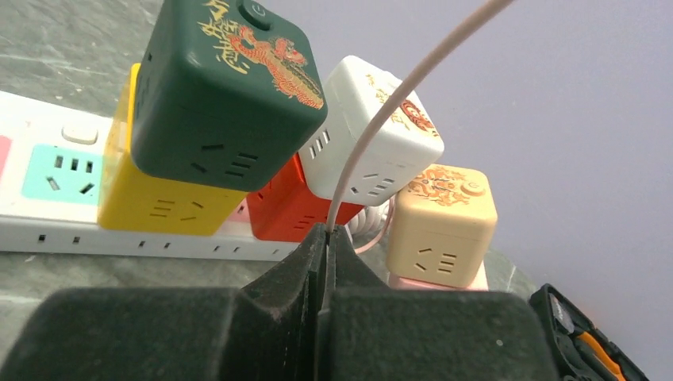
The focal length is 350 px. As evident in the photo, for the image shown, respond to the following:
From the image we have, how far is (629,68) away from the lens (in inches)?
15.00

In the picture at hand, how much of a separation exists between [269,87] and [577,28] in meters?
0.420

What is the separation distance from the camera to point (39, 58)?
237mm

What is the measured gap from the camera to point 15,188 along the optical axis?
0.154 meters

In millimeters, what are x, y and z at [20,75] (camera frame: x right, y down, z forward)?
(-209, -73, 221)

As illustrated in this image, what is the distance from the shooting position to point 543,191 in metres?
0.469

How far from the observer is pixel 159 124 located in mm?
112

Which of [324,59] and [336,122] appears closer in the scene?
[336,122]

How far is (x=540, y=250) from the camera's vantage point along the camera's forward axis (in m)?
0.505

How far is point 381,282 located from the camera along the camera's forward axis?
85 mm

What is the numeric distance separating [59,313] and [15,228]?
169 mm

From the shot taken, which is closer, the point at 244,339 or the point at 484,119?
the point at 244,339

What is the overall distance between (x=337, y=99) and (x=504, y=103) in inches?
13.59

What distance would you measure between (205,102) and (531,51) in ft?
1.389

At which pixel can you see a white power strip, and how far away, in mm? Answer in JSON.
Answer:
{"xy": [48, 190], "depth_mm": 161}

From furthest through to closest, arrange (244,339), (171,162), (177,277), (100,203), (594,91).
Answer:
(594,91) > (177,277) > (100,203) > (171,162) > (244,339)

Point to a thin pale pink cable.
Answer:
(397, 103)

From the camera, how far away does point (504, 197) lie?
490mm

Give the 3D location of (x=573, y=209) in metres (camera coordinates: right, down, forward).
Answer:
(0.314, 0.028, 0.464)
